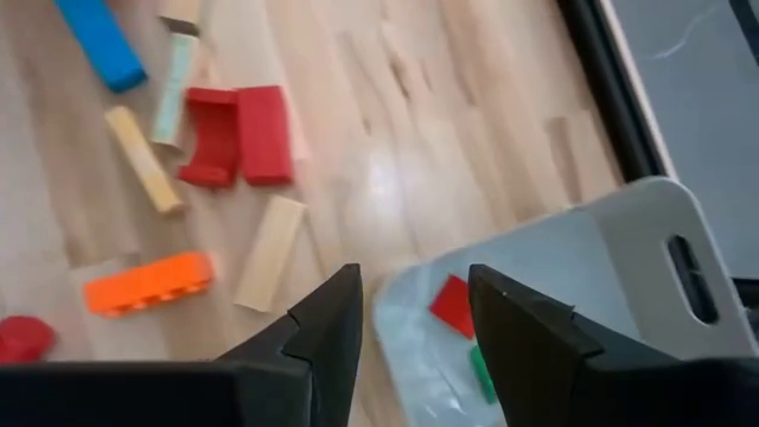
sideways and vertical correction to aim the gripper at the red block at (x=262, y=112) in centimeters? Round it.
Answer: 9 centimeters left and 3 centimeters up
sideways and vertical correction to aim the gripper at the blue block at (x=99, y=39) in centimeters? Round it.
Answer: 21 centimeters left and 8 centimeters up
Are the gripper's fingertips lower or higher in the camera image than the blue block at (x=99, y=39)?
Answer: lower
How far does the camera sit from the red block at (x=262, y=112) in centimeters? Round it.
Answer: 25 centimeters
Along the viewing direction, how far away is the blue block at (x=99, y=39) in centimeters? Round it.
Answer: 26 centimeters
